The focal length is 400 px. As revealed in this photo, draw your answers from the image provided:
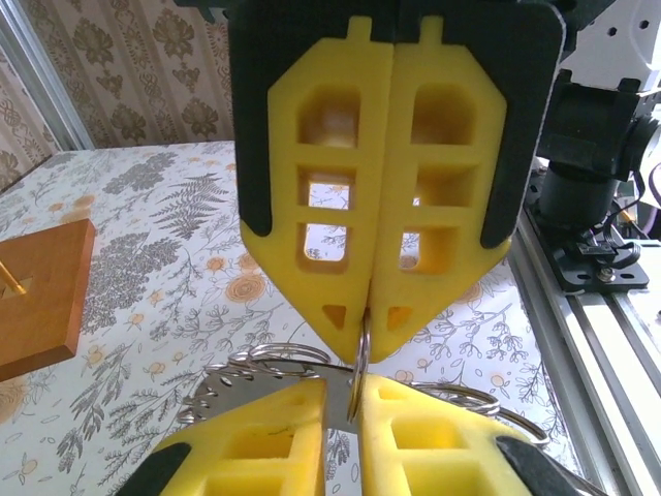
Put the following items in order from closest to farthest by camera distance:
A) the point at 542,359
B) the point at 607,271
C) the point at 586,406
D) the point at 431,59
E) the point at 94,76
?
the point at 431,59 → the point at 586,406 → the point at 542,359 → the point at 607,271 → the point at 94,76

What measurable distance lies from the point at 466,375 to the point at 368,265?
257 millimetres

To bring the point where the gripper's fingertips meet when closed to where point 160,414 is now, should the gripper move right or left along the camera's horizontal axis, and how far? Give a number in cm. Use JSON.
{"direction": "left", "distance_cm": 13.2}

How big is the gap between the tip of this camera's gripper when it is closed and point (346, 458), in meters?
0.197

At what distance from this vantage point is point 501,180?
0.071 meters

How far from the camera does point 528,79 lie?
65 millimetres

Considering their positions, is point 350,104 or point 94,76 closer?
point 350,104

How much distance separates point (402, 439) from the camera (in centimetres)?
6.9

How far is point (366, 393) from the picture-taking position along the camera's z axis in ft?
0.270

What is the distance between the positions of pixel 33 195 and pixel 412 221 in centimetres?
70.5

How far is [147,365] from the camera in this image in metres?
0.336

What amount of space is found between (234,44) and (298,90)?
0.48 inches

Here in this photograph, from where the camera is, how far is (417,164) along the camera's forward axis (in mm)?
70

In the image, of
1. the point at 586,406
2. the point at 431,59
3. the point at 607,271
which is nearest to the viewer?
the point at 431,59

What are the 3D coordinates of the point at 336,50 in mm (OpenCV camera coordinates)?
(0, -32, 64)

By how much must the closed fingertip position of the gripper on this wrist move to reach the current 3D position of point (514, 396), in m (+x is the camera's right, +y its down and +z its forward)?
(0.126, 0.070, 0.188)

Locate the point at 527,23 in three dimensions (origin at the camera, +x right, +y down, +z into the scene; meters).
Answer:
(0.030, -0.035, 0.062)

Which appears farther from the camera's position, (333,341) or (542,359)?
(542,359)

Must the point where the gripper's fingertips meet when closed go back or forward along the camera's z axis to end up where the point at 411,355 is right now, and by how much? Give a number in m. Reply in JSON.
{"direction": "forward", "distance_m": 0.222}

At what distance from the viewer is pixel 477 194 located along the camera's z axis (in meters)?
0.073

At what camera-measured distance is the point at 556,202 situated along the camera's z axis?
38.4 centimetres

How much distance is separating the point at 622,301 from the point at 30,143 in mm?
870

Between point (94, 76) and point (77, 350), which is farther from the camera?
point (94, 76)

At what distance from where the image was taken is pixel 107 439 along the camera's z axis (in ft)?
0.945

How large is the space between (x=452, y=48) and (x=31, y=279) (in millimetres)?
489

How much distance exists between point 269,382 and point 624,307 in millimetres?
341

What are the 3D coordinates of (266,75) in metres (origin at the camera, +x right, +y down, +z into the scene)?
(-0.011, -0.028, 0.066)
